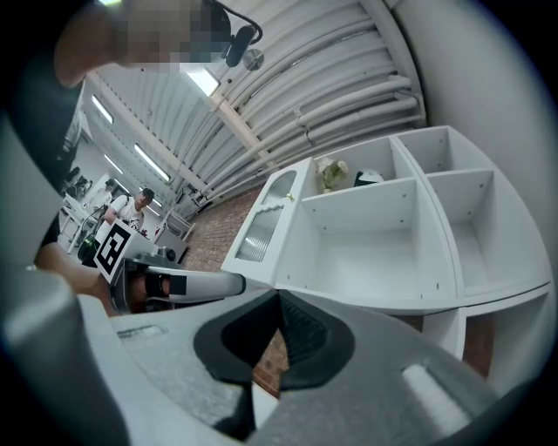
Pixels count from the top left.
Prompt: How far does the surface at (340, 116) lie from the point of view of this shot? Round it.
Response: Approximately 93 centimeters.

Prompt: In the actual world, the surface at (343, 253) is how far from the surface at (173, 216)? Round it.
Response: It's about 341 centimeters.

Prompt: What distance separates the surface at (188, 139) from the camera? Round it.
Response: It's roughly 204 centimeters from the lens.

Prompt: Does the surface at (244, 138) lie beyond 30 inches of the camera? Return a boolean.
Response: true

